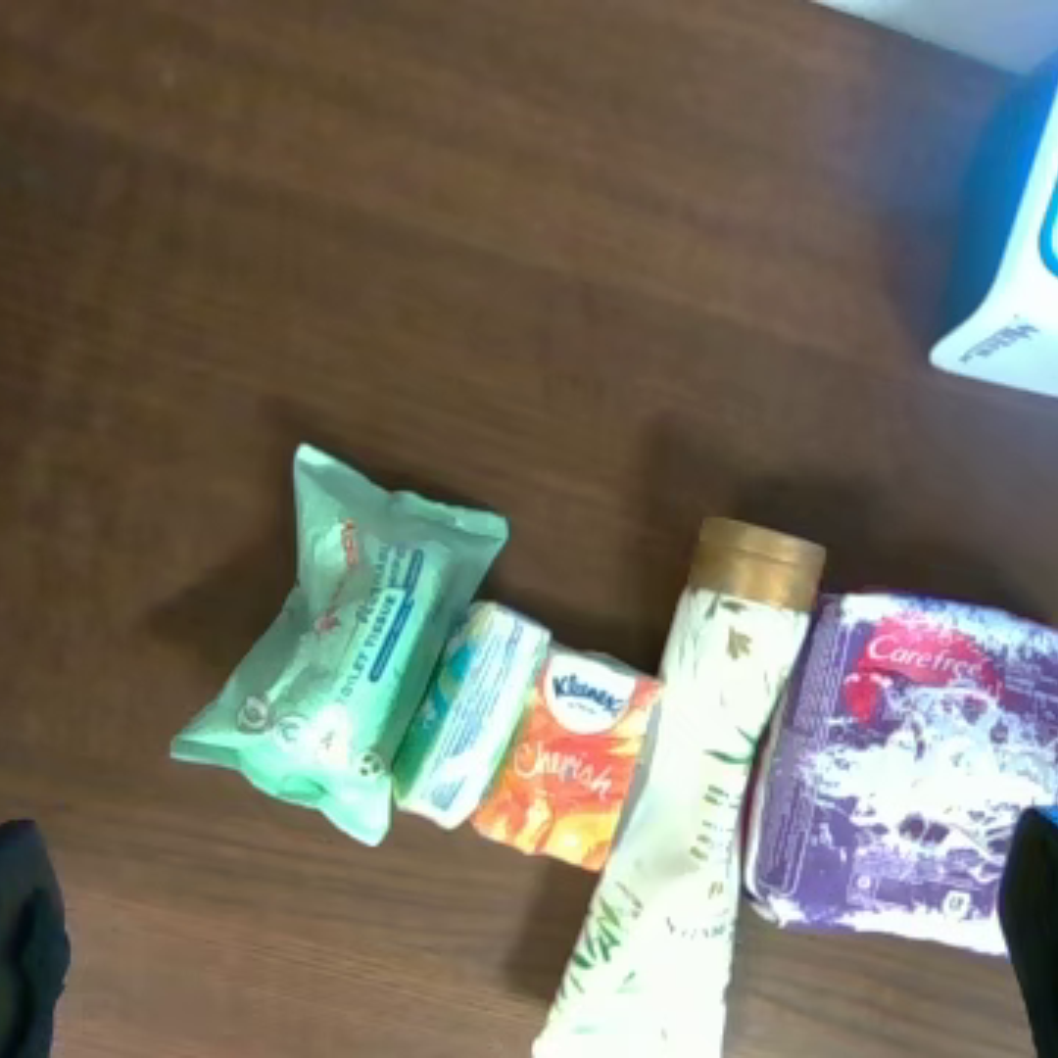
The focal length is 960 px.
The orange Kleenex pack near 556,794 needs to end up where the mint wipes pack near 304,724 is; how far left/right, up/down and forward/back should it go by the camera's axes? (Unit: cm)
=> left 8.5 cm / up 3.1 cm / back 2.7 cm
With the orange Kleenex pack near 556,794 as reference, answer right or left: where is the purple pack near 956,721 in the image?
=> right
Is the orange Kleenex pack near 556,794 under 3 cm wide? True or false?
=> false
